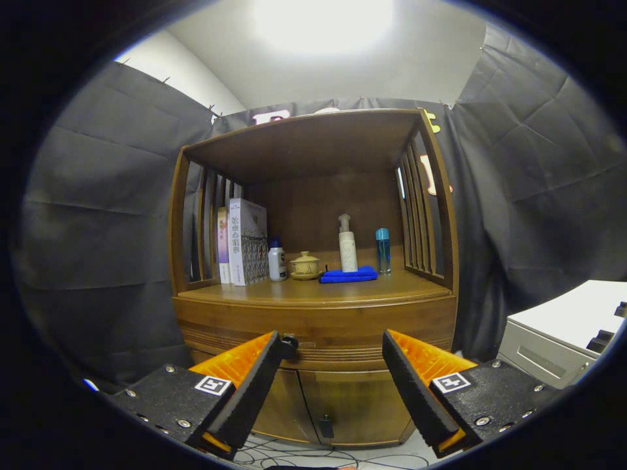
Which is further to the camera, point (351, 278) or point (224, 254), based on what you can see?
point (224, 254)

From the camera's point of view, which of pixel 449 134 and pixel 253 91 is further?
pixel 253 91

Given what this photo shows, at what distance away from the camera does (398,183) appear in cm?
61.7

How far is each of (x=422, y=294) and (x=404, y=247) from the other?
34.0cm

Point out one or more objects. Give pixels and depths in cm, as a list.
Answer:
- closed brown wooden drawer (324, 326): 29.8 cm

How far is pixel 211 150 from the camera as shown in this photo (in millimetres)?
432

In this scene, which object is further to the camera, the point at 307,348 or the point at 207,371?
the point at 307,348

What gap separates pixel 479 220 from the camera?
923mm

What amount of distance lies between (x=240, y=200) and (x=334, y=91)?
2.187 m

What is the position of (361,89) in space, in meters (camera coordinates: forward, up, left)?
(1.726, 1.801, -0.463)

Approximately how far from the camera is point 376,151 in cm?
49.9

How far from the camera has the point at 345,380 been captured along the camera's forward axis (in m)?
0.278

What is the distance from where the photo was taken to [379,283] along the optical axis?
42.8 cm

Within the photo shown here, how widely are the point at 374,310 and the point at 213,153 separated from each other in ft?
1.691

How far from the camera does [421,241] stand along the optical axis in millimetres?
427

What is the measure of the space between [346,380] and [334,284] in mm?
244

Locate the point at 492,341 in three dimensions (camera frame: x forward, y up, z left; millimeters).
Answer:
(720, -671, -978)

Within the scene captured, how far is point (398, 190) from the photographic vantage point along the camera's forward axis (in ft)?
2.108
